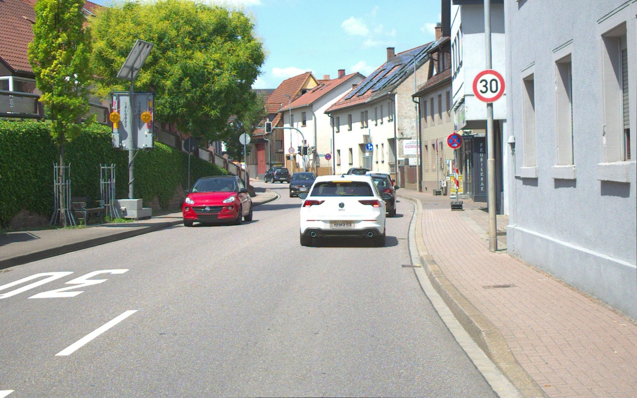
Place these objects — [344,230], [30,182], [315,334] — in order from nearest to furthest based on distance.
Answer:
1. [315,334]
2. [344,230]
3. [30,182]

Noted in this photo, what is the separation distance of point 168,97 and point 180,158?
2.47m

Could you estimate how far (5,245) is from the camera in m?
23.1

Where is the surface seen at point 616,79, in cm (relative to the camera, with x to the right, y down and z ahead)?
(301, -115, 1139)

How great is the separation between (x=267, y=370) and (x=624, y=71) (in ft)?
16.2

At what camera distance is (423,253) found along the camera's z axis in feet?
68.5

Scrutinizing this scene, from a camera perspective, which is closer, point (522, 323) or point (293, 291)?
point (522, 323)

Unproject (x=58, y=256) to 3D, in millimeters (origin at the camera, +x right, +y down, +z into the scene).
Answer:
(-5092, 1205, 22458)

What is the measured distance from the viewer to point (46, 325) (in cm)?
1188

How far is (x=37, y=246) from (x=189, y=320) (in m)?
11.6

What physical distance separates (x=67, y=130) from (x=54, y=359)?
2148 cm

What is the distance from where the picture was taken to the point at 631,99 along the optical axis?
448 inches

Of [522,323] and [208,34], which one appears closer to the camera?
[522,323]

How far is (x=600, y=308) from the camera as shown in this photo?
11.4 metres

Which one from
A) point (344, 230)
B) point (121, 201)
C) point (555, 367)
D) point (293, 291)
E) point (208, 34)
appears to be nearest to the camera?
point (555, 367)

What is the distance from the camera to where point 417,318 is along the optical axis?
1211 cm

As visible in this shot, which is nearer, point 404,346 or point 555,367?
point 555,367

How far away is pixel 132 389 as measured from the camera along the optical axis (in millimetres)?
8205

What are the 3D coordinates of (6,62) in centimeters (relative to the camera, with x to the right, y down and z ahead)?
(-1293, -551, 4751)

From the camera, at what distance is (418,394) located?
8087mm

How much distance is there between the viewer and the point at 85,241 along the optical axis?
2471 centimetres

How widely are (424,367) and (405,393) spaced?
3.73 ft

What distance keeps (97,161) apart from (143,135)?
8.04 ft
